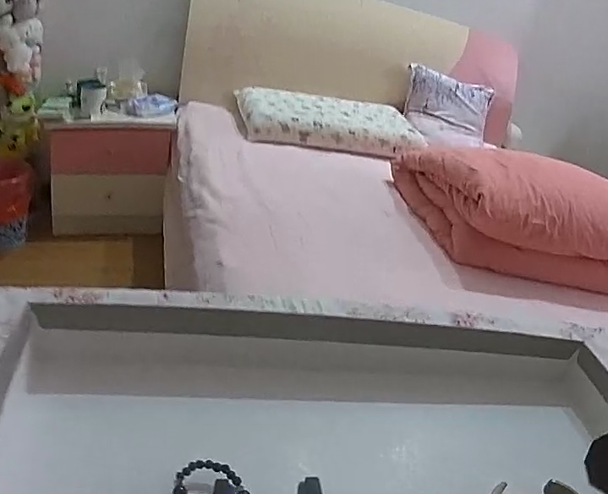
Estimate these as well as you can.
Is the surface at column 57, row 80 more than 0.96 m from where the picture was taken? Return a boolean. True
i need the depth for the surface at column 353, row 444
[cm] 22.6
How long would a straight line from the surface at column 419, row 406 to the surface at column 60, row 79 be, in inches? 81.8
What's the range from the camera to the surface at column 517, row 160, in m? 1.315
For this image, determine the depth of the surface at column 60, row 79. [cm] 188.1
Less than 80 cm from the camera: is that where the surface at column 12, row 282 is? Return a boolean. False
